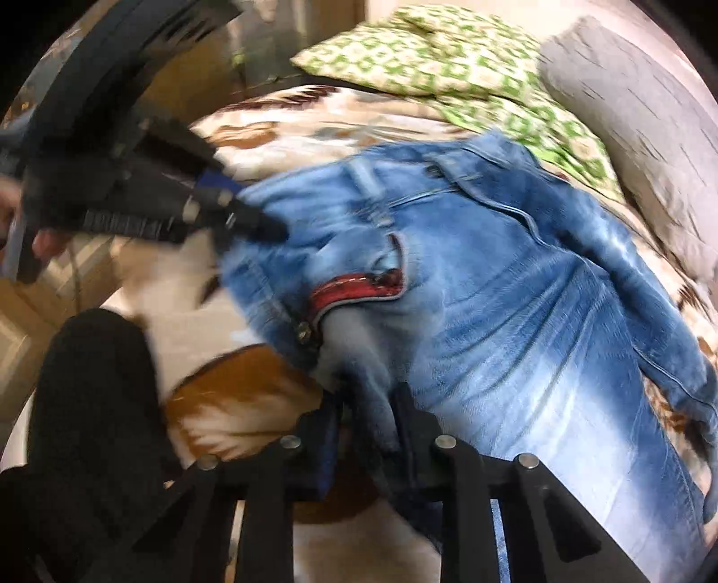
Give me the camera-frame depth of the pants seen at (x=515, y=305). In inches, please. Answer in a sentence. From the lens, the pants seen at (x=515, y=305) is about 5.7 in away.
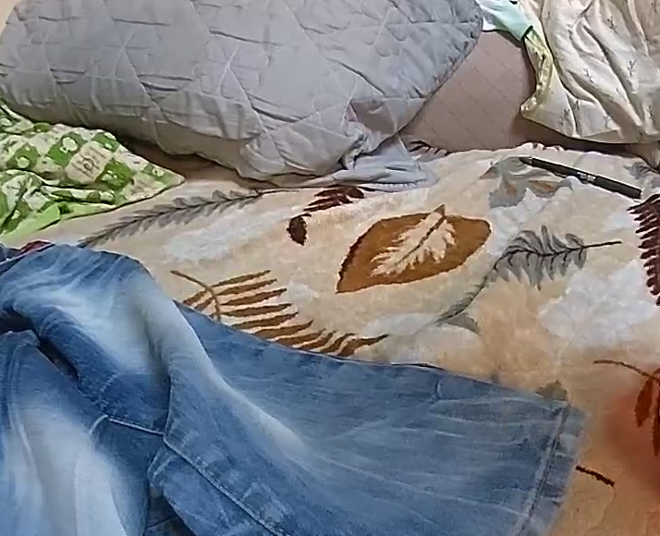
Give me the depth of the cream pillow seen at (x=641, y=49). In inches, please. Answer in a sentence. From the lens, the cream pillow seen at (x=641, y=49) is about 24.9 in away.
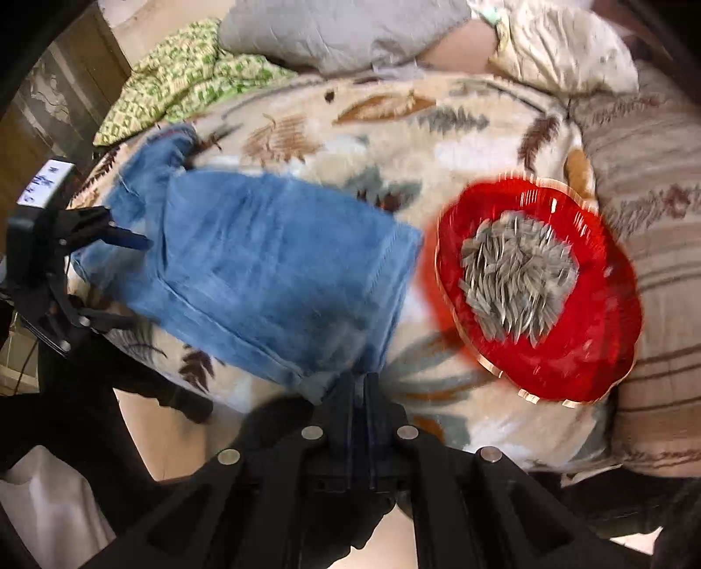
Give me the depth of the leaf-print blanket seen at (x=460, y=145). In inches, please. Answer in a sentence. From the lens, the leaf-print blanket seen at (x=460, y=145) is about 11.0 in away.
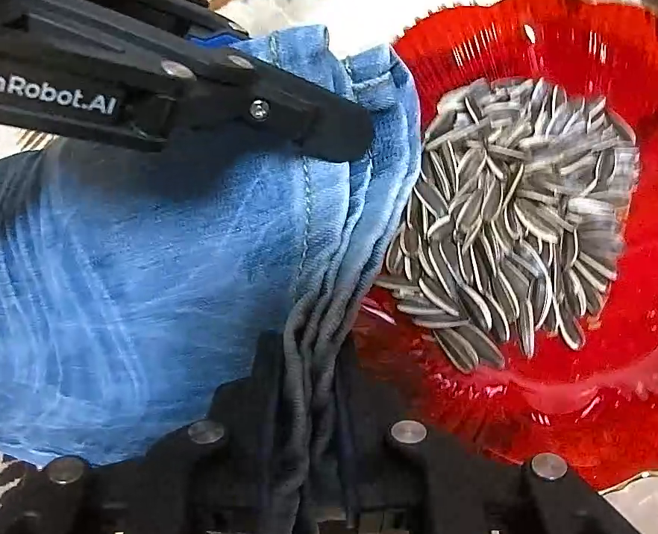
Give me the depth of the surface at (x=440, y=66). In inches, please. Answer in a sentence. From the lens, the surface at (x=440, y=66) is about 7.8 in away.
